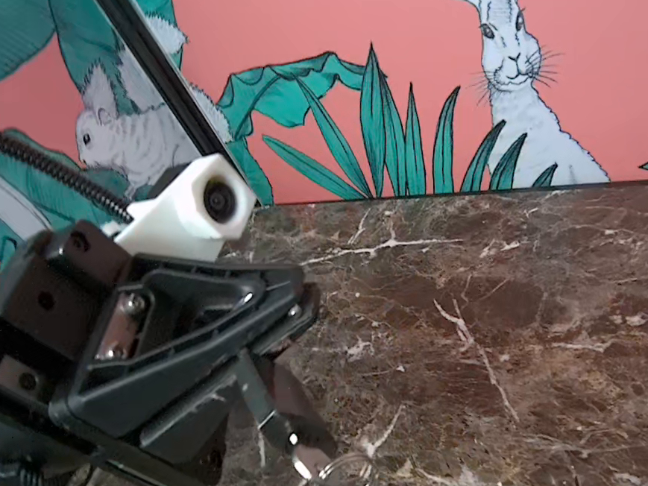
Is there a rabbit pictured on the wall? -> Yes, a pale rabbit is drawn on the wall.
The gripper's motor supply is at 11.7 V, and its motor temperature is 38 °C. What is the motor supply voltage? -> 11.7 V
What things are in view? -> Black gripper, white part with a round hole, metal ring, marbled surface, illustrated wall
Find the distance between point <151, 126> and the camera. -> 86cm
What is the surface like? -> It is a dark brown marble-like surface with white veins.
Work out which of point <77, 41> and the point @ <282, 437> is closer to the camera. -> the point @ <282, 437>
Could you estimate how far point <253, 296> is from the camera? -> 17cm
